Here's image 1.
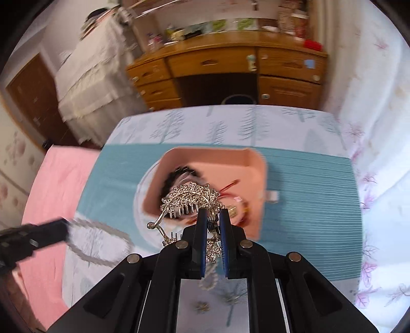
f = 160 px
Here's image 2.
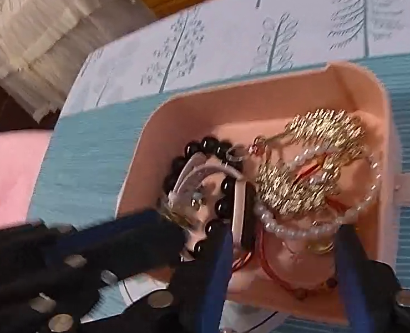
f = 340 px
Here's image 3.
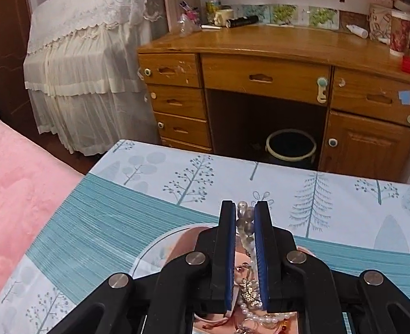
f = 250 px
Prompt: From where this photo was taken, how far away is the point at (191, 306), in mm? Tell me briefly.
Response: That's 67 mm.

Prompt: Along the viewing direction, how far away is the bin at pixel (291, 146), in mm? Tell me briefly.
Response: It's roughly 1139 mm from the lens.

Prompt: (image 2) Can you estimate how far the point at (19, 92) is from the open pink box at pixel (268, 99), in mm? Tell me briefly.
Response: Roughly 2330 mm.

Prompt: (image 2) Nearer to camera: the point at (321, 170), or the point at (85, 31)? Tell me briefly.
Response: The point at (321, 170) is the nearer one.

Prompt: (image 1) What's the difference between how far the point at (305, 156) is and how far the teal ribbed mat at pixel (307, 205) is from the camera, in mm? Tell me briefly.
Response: By about 44 mm.

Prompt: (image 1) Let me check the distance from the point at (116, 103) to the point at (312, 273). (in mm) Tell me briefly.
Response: Roughly 1347 mm.

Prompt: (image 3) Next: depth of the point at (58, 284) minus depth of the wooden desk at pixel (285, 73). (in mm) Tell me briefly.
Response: -443 mm.

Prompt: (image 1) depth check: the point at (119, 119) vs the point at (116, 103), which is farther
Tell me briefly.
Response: It would be the point at (119, 119).

